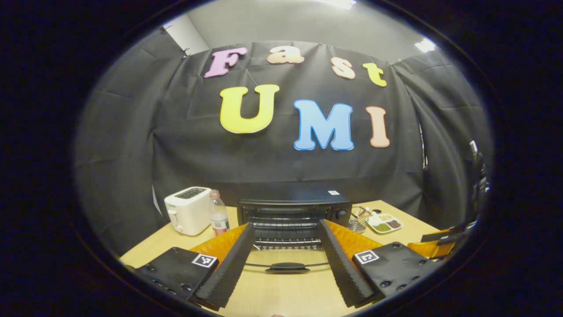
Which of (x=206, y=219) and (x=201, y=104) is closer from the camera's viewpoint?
(x=206, y=219)

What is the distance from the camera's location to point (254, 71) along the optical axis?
719 mm

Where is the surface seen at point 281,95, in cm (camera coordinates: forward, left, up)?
(72.8, -0.1, 43.4)

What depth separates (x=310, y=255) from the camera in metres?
0.348

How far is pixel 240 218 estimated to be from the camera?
0.390 meters

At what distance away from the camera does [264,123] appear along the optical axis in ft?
2.353

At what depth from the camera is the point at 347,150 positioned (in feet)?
2.460

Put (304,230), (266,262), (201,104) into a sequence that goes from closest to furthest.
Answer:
(266,262)
(304,230)
(201,104)

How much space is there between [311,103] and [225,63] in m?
0.718

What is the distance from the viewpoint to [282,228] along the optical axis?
48.8 centimetres

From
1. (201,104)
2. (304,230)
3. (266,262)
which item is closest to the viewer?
(266,262)

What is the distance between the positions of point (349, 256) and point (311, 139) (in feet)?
2.347

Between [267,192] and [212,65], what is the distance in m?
1.055

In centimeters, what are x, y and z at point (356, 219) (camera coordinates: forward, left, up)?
(43.9, -28.7, -24.8)

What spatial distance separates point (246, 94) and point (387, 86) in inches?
44.65

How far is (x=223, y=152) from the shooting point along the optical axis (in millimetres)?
715

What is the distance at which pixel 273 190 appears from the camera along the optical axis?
503 millimetres

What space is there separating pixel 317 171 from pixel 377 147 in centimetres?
45.4

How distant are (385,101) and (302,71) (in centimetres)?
68.2

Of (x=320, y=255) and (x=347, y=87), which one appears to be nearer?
(x=320, y=255)

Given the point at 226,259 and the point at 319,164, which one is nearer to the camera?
the point at 226,259

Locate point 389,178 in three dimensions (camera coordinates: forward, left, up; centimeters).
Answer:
(76.3, -75.4, -13.6)

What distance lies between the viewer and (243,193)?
0.748 m
